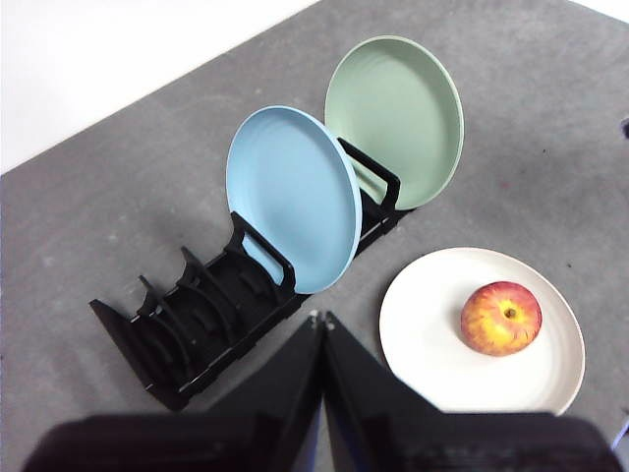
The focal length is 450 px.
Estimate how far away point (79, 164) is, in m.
0.673
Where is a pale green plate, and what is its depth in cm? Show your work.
Position in the image: (398, 118)
Edges: (348, 53), (452, 175)
Span in pixels = sqrt((452 - 348)^2 + (175 - 53)^2) = 160 px
Actual span: about 18.9 cm
Distance from the camera = focal length * actual span / span in pixels = 450 * 18.9 / 160 = 53.2 cm
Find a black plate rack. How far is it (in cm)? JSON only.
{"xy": [198, 335], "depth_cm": 48.6}
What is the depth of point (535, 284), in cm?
50.0
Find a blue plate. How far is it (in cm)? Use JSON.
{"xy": [290, 197], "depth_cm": 49.9}
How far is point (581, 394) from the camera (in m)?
0.443
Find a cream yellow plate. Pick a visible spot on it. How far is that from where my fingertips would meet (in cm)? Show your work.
Where the fingertips would meet: at (325, 344), depth: about 12.3 cm
Cream yellow plate: at (432, 325), depth: about 49.4 cm
Ahead = object depth - fingertip depth = 49.4 - 12.3 = 37.1 cm
Right of the fingertips: about 12.1 cm
Down from the fingertips: about 6.9 cm
Distance = sqrt(ahead^2 + right^2 + down^2) = sqrt(37.1^2 + 12.1^2 + 6.9^2) = 39.6 cm
